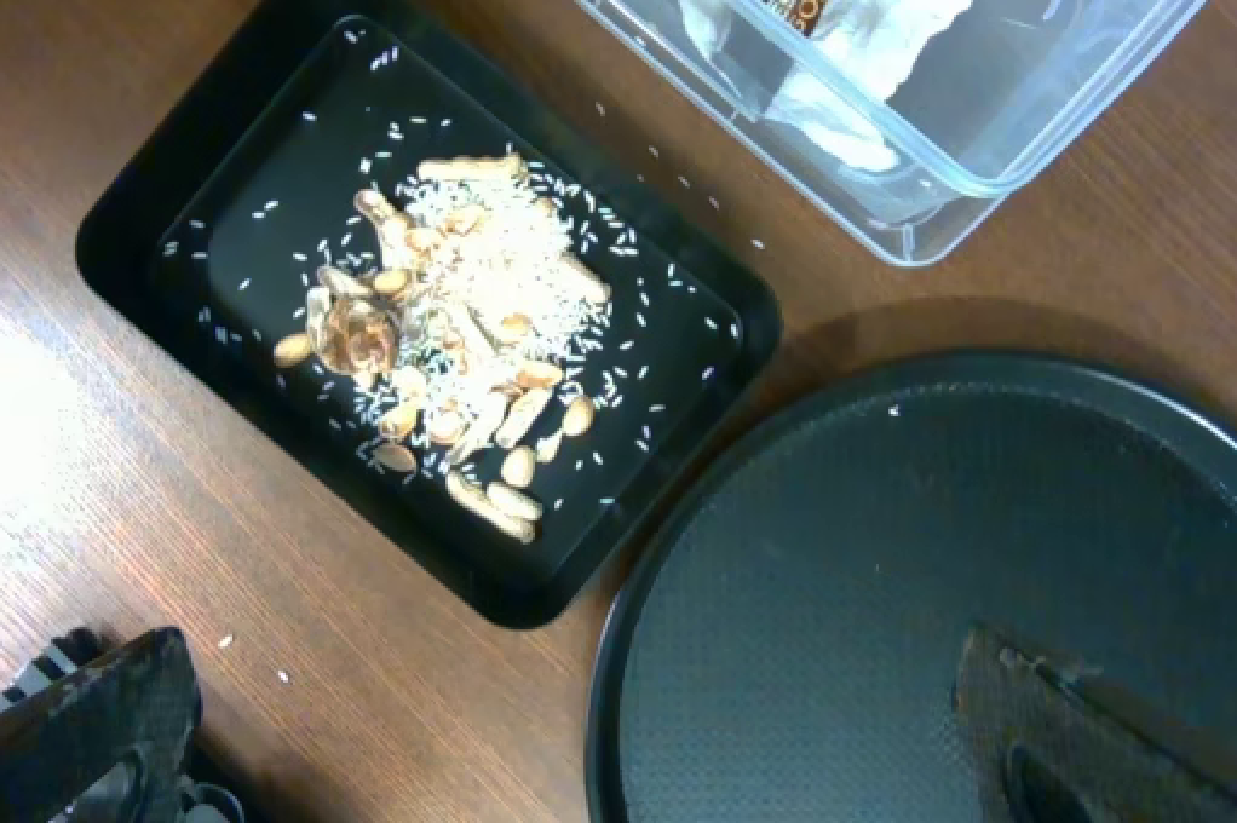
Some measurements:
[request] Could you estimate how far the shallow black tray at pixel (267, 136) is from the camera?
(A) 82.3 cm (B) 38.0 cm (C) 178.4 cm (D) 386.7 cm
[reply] B
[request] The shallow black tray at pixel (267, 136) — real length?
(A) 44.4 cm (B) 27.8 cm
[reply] B
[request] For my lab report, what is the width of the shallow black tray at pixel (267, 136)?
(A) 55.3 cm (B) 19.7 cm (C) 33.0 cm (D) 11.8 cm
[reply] B
